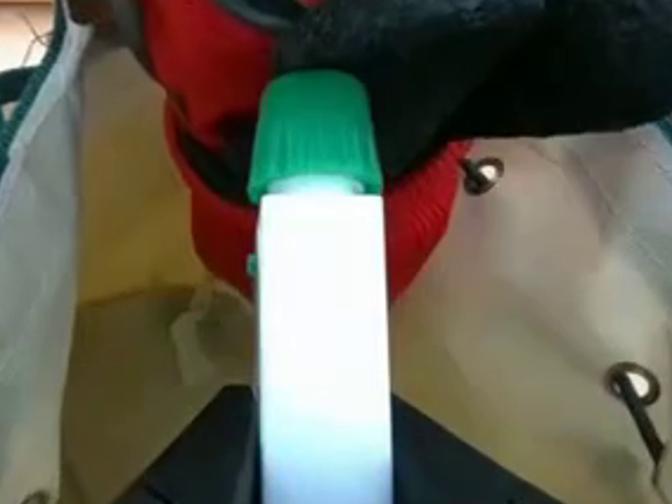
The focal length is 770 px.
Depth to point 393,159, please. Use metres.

approx. 0.126 m

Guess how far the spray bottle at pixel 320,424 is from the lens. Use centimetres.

approx. 8.6 cm

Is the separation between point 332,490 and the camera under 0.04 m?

no

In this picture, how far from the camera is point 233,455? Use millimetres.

approx. 79 mm

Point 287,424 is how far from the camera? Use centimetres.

approx. 8.5 cm

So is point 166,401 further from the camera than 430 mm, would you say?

no

